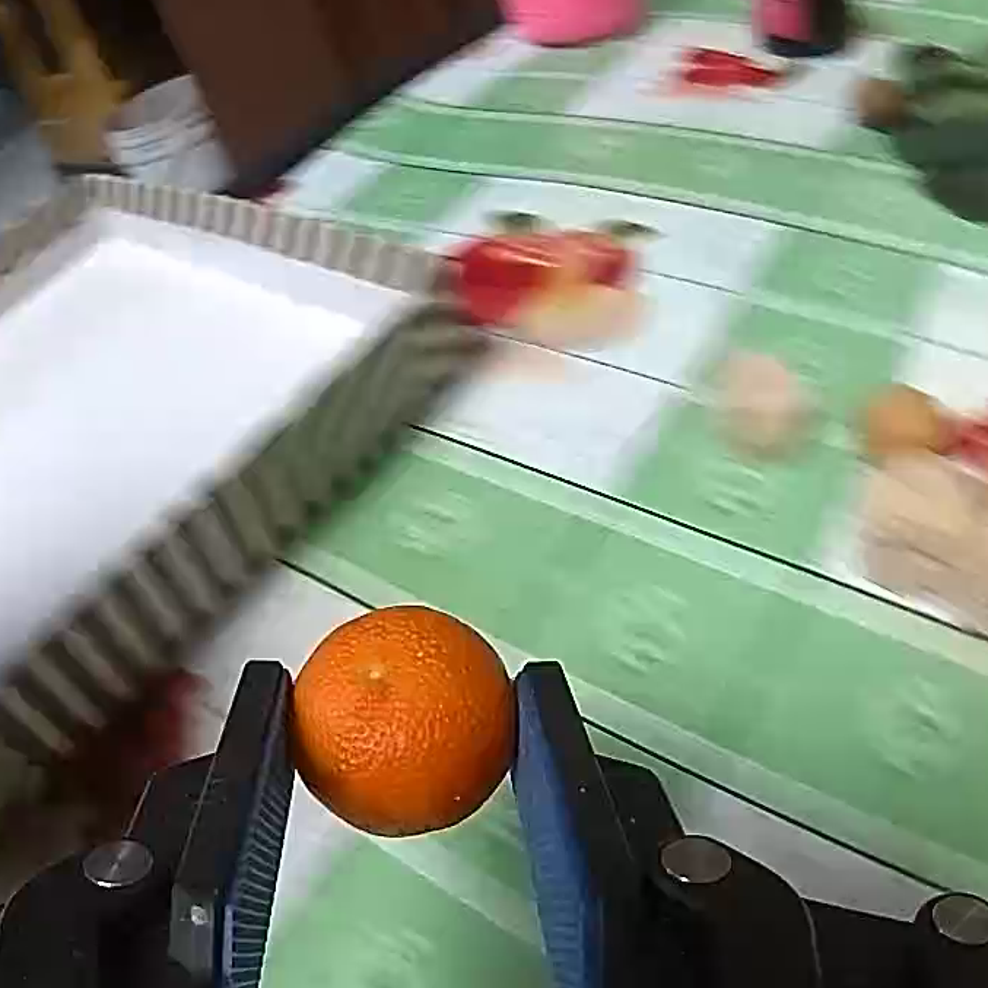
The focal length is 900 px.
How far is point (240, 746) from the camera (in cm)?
10.0
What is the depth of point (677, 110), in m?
0.380
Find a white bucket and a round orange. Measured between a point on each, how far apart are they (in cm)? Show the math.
White bucket: pixel (162, 134), depth ≈ 184.0 cm
Round orange: pixel (406, 707), depth ≈ 10.6 cm
Gap across the image ≈ 89.8 cm
Depth gap = 184.0 − 10.6 = 173.4 cm
Total distance = √(gap across the image² + depth gap²) = √(89.8² + 173.4²) = 195.3 cm
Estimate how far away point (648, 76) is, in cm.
41.7
